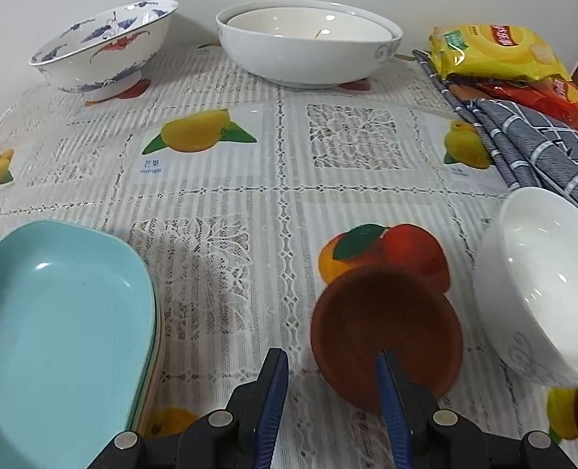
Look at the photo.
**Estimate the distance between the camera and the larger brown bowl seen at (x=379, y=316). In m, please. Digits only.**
0.144

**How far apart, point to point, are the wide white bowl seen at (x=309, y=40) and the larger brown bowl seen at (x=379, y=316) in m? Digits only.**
0.215

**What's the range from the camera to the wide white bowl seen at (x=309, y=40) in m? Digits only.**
0.225

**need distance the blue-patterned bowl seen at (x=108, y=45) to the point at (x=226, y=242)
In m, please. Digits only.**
0.228

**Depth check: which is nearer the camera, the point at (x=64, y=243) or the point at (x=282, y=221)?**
point at (x=64, y=243)

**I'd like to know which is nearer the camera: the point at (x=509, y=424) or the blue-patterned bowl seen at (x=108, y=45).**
point at (x=509, y=424)

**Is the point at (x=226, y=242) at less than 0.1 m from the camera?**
no

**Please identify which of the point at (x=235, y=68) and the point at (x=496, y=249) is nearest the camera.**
point at (x=496, y=249)

